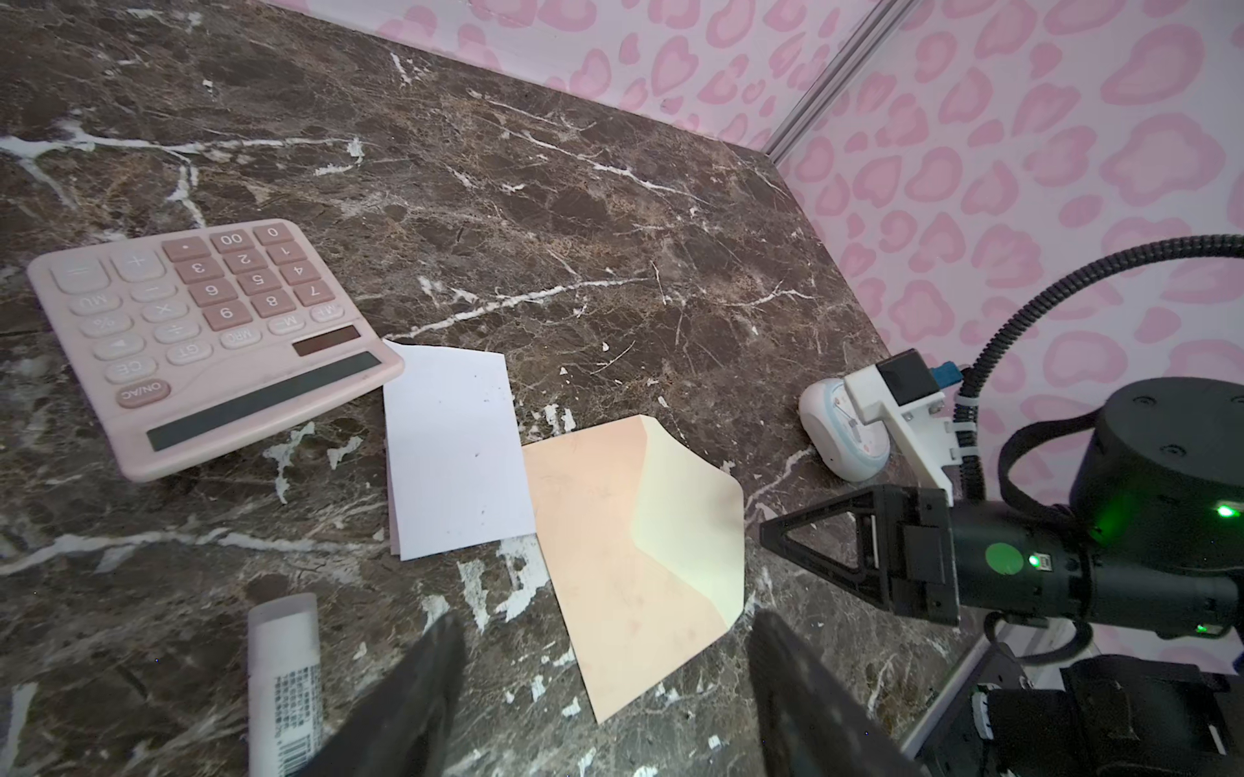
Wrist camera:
Q: If the pink calculator at (201, 337) were slid straight up to the top edge of the photo, would it still be in the left half?
A: yes
Q: If this photo were mirrored left-to-right, would the white letter at (451, 443) then appear to the right of the pink calculator at (201, 337)?
A: no
Q: In pixel coordinates with the origin at the top-left and y increasing downward, which has the smaller y value: the pink calculator at (201, 337) or the peach envelope at (606, 578)?
A: the pink calculator
